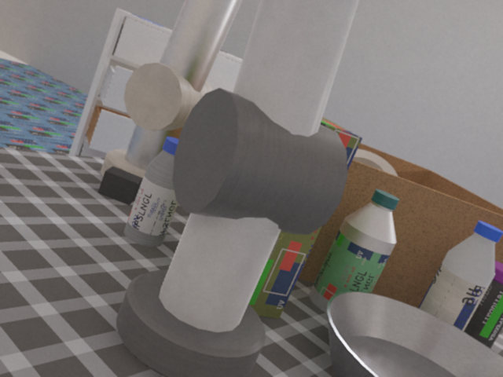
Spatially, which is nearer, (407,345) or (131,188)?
(407,345)

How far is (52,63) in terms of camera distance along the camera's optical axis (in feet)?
16.238

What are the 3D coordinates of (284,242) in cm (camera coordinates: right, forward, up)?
(3.3, 52.0, -5.3)

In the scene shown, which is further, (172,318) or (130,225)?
(130,225)

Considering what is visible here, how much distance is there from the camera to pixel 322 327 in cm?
57.7

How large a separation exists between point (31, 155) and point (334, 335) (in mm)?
489

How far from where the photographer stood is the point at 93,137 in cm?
193.2

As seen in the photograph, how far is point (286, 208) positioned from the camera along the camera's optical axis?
38.2 cm

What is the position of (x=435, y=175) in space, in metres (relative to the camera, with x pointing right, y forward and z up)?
(0.355, 1.015, 0.025)

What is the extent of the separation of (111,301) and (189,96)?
0.343m

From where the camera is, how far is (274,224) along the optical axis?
0.396 meters

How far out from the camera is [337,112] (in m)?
3.960

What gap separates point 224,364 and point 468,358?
1.103ft

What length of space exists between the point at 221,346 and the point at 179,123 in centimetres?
40.1

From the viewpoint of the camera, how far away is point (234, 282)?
1.307ft

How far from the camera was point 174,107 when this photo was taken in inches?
27.64
